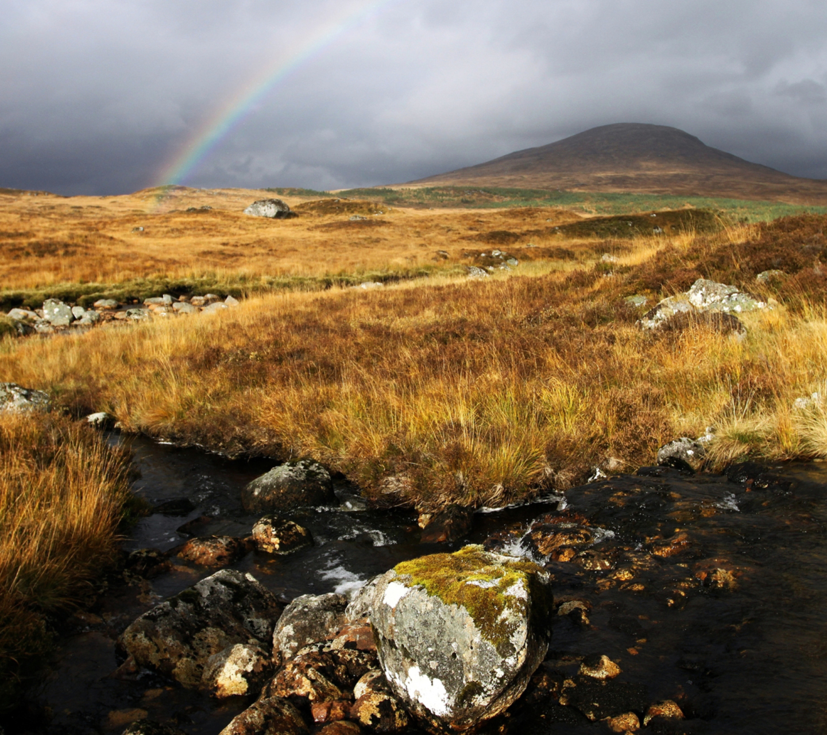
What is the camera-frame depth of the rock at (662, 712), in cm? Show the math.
Edge pixels: (643, 721), (683, 714)
Real size across the line of sight ≈ 18.7 cm
Size in the image = √((683 - 643)² + (721 - 714)²) = 41 px
Focal length ≈ 560 px
Depth = focal length × real size / size in the image = 560 × 18.7 / 41 = 255.4 cm
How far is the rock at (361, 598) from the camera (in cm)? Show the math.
Edge pixels: (376, 575), (362, 622)
Real size across the line of sight ≈ 31.3 cm
Size in the image = √((376 - 362)² + (622 - 575)²) = 49 px
Depth = focal length × real size / size in the image = 560 × 31.3 / 49 = 357.7 cm
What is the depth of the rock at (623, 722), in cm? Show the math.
Edge pixels: (608, 727), (639, 719)
Real size across the line of sight ≈ 14.2 cm
Size in the image = √((639 - 608)² + (727 - 719)²) = 32 px
Depth = focal length × real size / size in the image = 560 × 14.2 / 32 = 248.5 cm
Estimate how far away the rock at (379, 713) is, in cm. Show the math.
Edge pixels: (350, 715), (408, 715)
Real size across the line of sight ≈ 28.1 cm
Size in the image = 408 - 350 = 58 px
Depth = focal length × real size / size in the image = 560 × 28.1 / 58 = 271.3 cm
